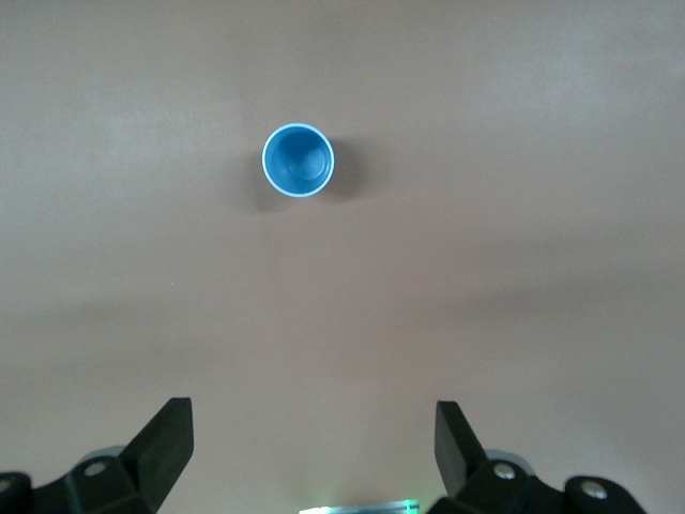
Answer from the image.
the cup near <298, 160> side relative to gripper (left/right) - Left.
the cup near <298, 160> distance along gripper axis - 40.6 cm.
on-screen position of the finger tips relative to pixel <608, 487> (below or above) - Above.
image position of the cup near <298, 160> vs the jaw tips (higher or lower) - Higher.
